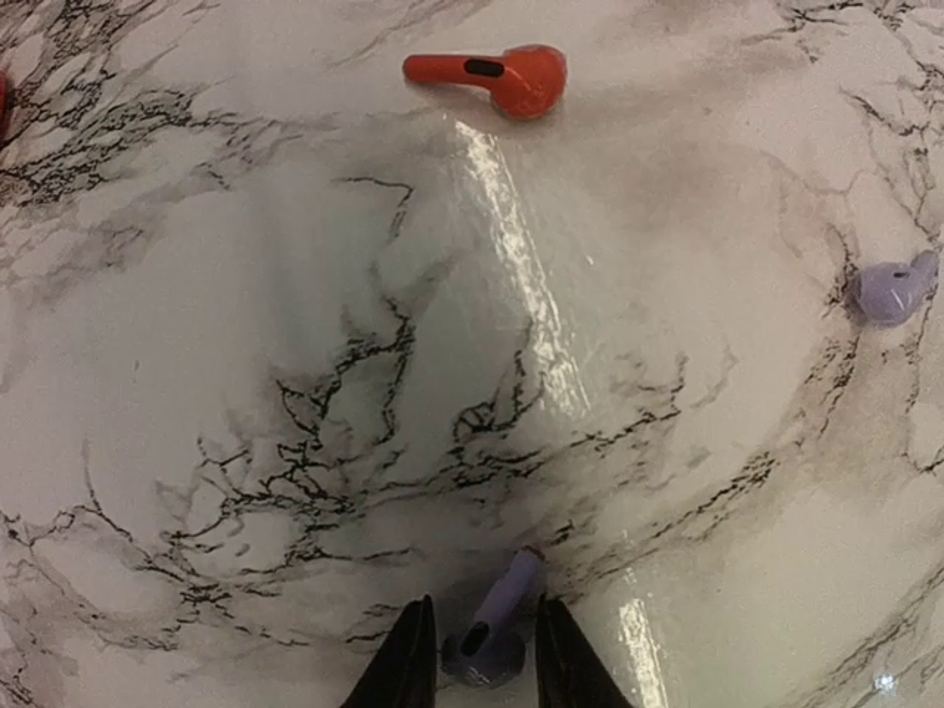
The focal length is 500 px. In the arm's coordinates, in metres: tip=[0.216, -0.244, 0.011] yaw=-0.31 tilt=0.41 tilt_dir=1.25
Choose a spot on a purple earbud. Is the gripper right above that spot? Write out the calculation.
Purple earbud: at (893, 291)
Going straight down, the gripper lands at: (486, 623)
Offset right in the picture ≈ 0.089 m
Offset up in the picture ≈ 0.066 m
Picture right, in the arm's axes = (cos(yaw), sin(yaw)) = (cos(-0.31), sin(-0.31)) = (0.952, -0.305)
Picture up, in the arm's axes = (-sin(yaw), cos(yaw)) = (0.305, 0.952)
Move = offset right × picture right + offset up × picture up = 0.089 × (0.952, -0.305) + 0.066 × (0.305, 0.952) = (0.105, 0.036) m
Target = tip + move = (0.216, -0.244) + (0.105, 0.036) = (0.321, -0.208) m
Length of the move = √(0.105² + 0.036²) = 0.111 m
Lined up (within 0.02 m)? 0.111 ≥ 0.02, so no
